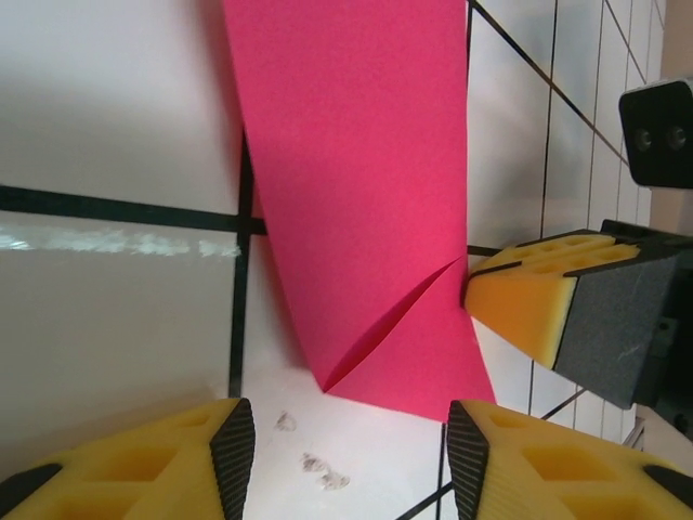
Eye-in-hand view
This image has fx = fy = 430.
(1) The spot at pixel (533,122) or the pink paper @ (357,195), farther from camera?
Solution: spot at pixel (533,122)
